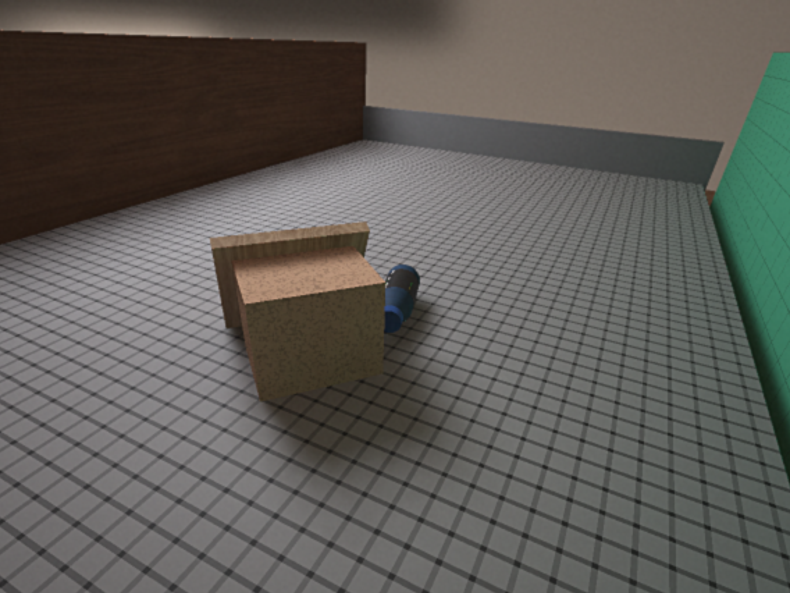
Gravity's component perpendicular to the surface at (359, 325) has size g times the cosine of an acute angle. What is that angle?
90°
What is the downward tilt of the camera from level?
28°
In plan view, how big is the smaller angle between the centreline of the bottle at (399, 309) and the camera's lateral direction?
80°
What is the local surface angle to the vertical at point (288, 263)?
90°
